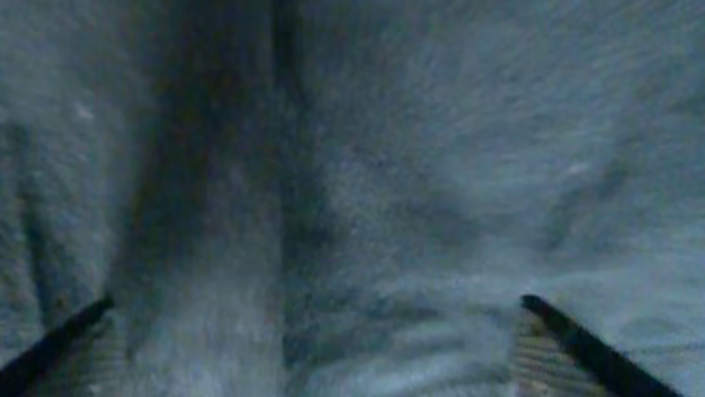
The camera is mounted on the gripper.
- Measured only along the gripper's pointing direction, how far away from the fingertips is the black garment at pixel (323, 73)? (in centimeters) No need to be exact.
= 1
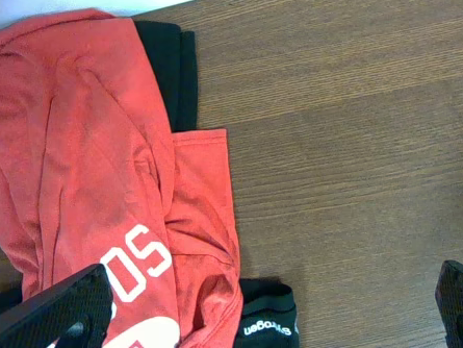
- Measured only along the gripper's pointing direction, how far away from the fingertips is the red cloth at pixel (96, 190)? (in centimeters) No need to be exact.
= 22
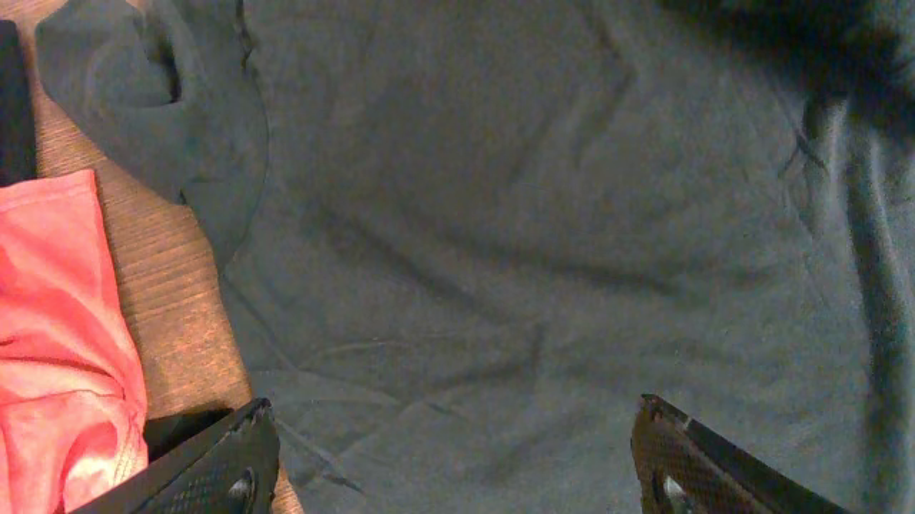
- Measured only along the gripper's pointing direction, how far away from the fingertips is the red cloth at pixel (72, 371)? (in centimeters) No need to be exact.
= 12
